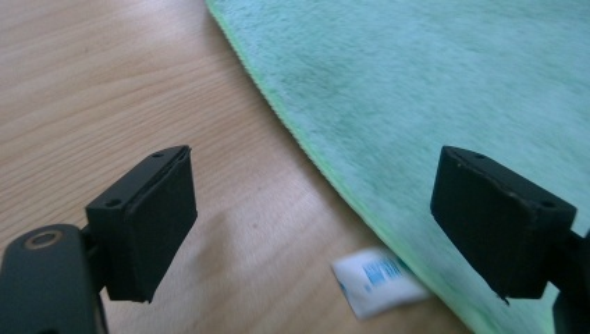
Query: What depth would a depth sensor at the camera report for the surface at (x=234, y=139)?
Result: around 13.7 centimetres
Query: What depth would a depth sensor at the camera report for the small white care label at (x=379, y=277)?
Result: around 11.2 centimetres
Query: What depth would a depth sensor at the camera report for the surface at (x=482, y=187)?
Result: around 7.9 centimetres
